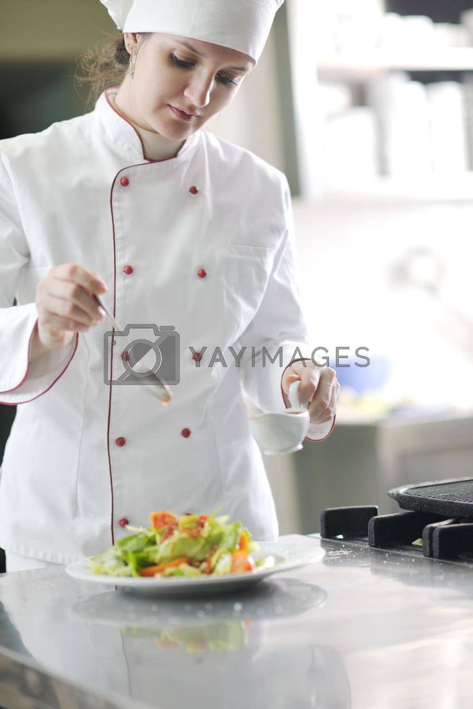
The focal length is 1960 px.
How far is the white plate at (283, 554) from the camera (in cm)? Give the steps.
Edge pixels: (77, 578), (324, 549)
Actual span ≈ 32.4 cm
Apparent span = √((324 − 77)² + (578 − 549)²) = 249 px
Depth = focal length × actual span ÷ apparent span = 1960 × 32.4 ÷ 249 = 255.0 cm
